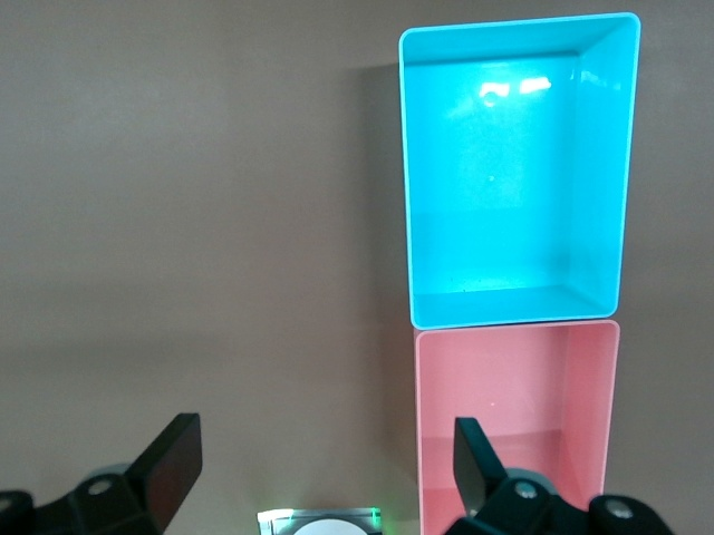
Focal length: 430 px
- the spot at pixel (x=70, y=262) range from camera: 0.585 meters
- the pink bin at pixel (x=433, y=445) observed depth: 0.658 meters
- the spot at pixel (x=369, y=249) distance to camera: 0.584 meters
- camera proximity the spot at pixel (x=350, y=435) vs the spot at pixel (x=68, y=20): the spot at pixel (x=68, y=20)
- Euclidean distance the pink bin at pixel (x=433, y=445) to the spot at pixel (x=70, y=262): 0.583 meters
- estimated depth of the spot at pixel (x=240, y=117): 0.542 meters
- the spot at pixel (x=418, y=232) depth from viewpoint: 0.579 meters
